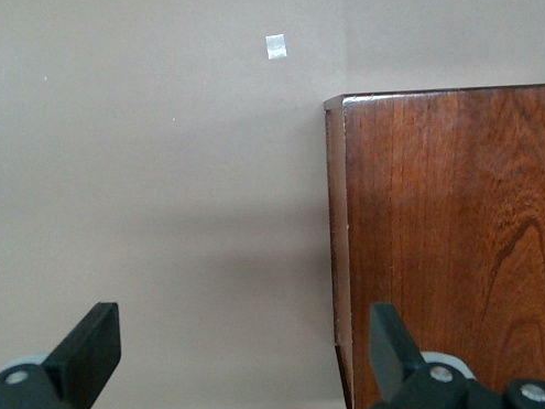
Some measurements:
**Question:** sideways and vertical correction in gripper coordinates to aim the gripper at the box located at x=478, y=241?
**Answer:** 0.186m right and 0.027m down

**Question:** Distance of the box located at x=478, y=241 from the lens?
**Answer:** Approx. 0.362m

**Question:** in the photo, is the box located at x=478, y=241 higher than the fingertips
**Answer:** Yes

